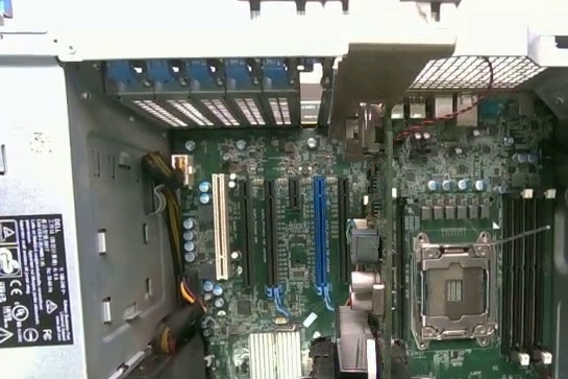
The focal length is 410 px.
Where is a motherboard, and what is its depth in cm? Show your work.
Location: (284, 214)
Opposite edges: (183, 247), (550, 247)
Span in pixels = 550 - 183 = 367 px
True span ≈ 31.6 cm
Distance = focal length · true span / span in pixels = 410 · 31.6 / 367 = 35.3 cm
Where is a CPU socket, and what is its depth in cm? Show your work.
Location: (452, 281)
Opposite edges: (452, 244), (454, 339)
Span in pixels = √((454 - 452)² + (339 - 244)²) = 95 px
True span ≈ 8.4 cm
Distance = focal length · true span / span in pixels = 410 · 8.4 / 95 = 36.3 cm
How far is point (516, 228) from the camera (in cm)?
35.5
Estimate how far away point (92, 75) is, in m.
0.215
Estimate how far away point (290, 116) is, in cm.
30.0
